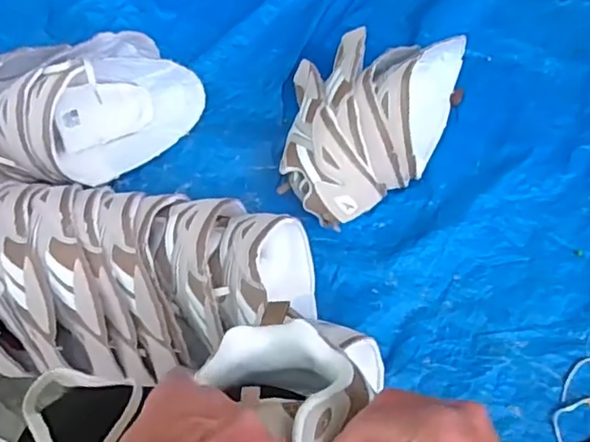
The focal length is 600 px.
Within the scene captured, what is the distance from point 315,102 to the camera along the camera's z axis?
739 mm

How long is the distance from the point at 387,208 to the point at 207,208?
0.261m

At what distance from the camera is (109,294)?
0.644 meters

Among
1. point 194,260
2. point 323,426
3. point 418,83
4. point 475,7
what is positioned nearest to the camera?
point 323,426

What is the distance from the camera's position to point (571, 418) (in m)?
0.677

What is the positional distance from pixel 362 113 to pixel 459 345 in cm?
30.3

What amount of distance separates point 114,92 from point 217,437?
67.4 centimetres

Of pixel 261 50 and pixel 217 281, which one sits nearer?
pixel 217 281

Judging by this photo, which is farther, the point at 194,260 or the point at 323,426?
the point at 194,260

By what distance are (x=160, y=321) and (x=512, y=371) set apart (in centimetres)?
41.5

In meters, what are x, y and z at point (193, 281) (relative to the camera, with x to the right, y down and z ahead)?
(-0.108, 0.065, 0.643)

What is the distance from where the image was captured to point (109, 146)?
859 mm

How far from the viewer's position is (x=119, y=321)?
64.7 cm

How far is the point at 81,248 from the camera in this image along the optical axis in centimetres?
64.5

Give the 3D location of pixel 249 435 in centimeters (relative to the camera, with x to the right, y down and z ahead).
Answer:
(-2.0, 9.7, 27.0)

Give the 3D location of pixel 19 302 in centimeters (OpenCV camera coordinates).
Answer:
(-29.9, 8.8, 65.6)

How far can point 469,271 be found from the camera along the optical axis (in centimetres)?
76.5

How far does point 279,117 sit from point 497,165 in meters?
0.321

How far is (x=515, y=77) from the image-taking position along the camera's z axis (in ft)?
2.902

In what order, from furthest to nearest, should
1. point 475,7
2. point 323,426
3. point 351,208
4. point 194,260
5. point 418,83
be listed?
point 475,7, point 418,83, point 351,208, point 194,260, point 323,426

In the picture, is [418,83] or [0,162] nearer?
[0,162]

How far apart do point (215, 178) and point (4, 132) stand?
0.886ft

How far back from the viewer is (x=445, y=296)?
0.752m
